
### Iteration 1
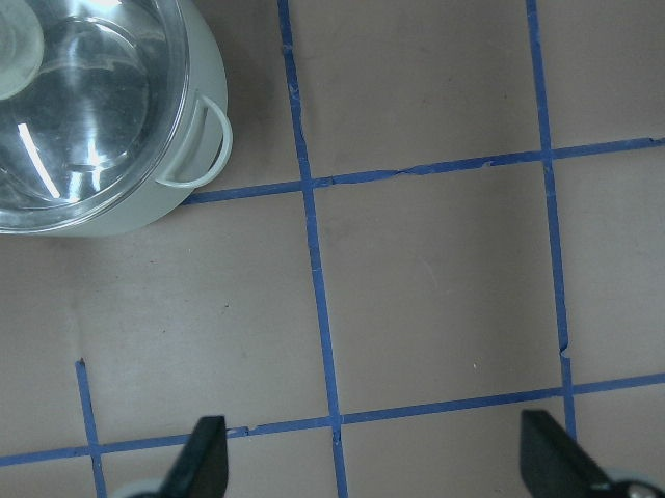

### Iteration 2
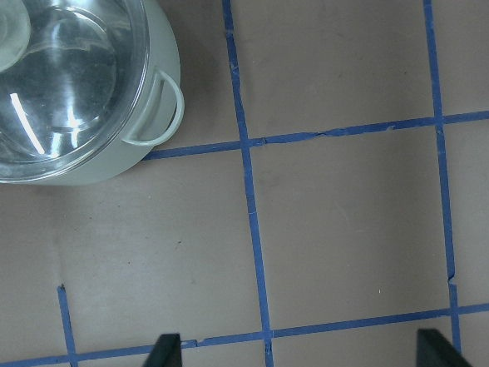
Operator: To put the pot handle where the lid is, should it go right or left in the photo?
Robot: Left
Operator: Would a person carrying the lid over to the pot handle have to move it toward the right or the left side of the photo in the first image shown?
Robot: Right
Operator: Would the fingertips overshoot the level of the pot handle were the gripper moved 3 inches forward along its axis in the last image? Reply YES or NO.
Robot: NO
